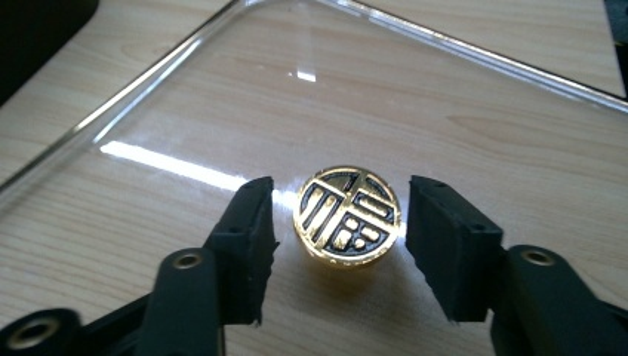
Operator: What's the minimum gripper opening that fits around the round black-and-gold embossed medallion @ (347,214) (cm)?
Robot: 2.8 cm
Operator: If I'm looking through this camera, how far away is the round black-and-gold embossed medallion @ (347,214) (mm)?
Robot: 88 mm
